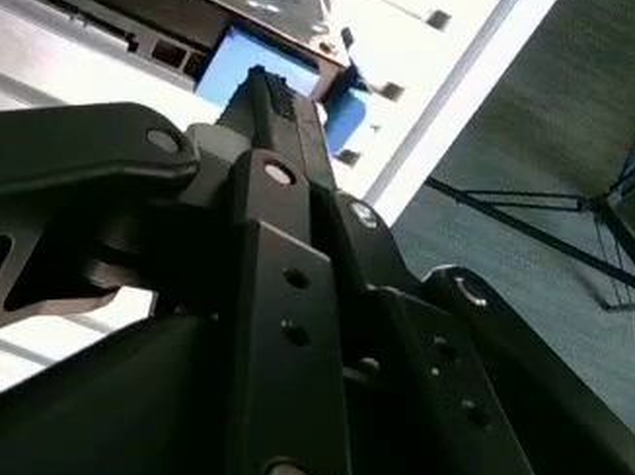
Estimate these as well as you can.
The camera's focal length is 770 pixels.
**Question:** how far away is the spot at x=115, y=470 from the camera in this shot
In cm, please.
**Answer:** 6.7 cm

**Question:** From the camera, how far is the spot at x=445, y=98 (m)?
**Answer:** 0.376 m

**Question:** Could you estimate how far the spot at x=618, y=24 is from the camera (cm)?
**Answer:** 123.9 cm

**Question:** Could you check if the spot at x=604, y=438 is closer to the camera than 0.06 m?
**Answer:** nope

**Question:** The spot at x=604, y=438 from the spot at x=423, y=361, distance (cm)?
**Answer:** 2.6 cm

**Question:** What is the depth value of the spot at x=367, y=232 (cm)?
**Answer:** 12.1 cm

